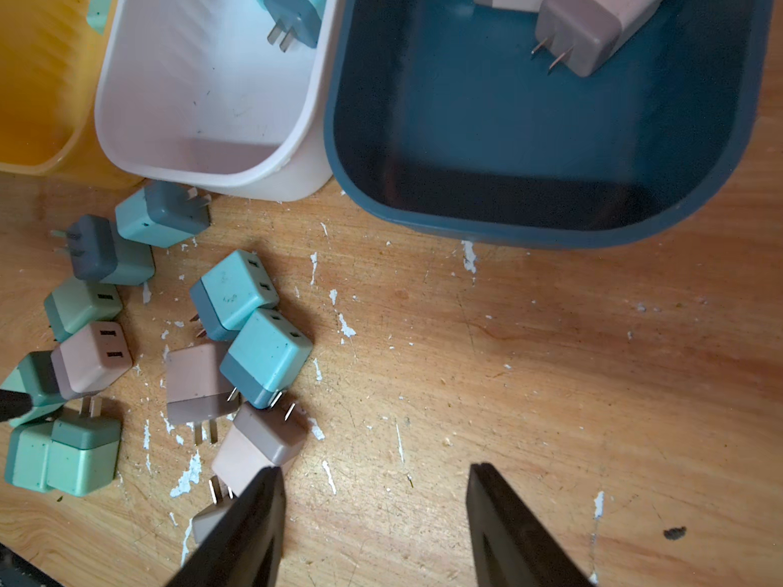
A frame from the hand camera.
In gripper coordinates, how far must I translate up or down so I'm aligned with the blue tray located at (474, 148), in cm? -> It's 6.8 cm up in the gripper's frame.
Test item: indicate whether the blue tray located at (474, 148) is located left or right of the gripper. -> Going by the photo, right.
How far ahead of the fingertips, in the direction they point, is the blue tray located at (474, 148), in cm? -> Around 15.9 cm to go.
